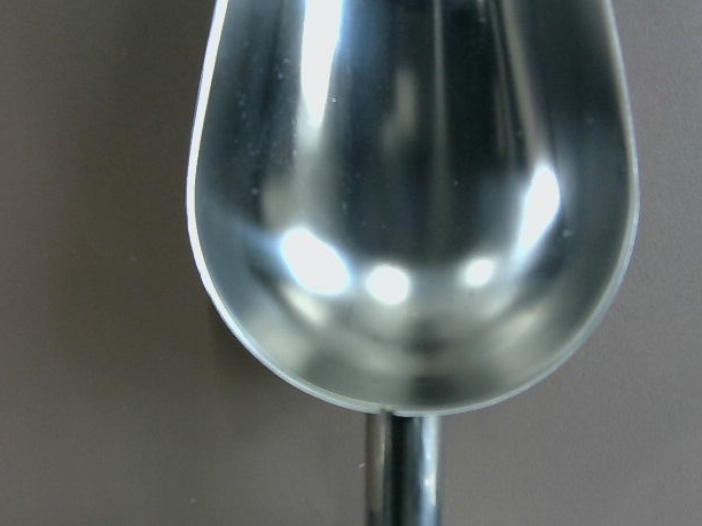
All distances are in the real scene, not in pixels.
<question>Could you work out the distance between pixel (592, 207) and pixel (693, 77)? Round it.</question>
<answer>6 centimetres.</answer>
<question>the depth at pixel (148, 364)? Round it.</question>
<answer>17 centimetres.</answer>
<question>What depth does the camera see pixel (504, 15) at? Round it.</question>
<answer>13 centimetres.</answer>
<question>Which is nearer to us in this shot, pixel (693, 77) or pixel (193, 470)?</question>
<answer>Pixel (693, 77).</answer>
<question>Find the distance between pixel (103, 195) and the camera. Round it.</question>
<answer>16 centimetres.</answer>
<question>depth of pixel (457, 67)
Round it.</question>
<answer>14 centimetres.</answer>
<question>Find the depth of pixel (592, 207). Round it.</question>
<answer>13 centimetres.</answer>
